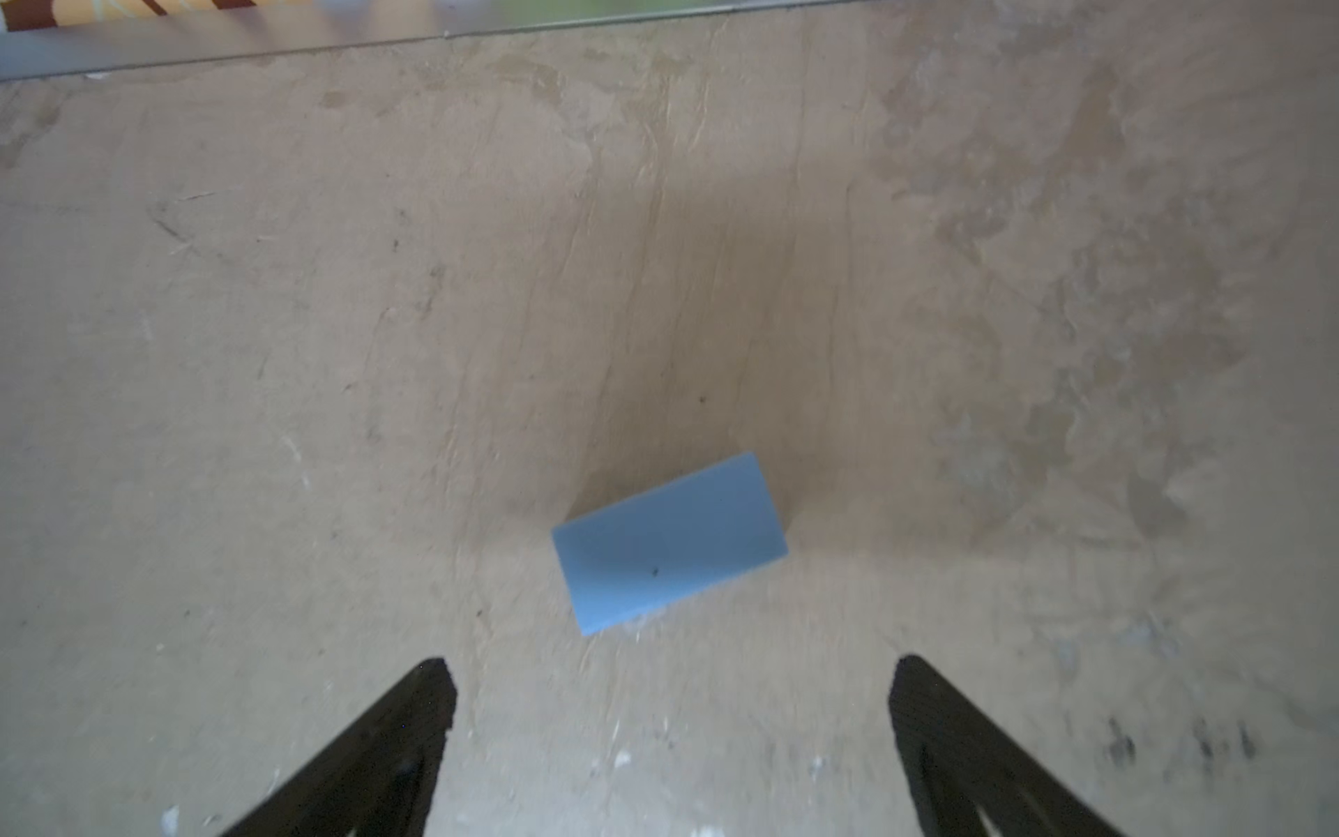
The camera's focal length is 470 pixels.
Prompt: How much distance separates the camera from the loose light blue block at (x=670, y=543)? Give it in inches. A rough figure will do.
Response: 5 inches

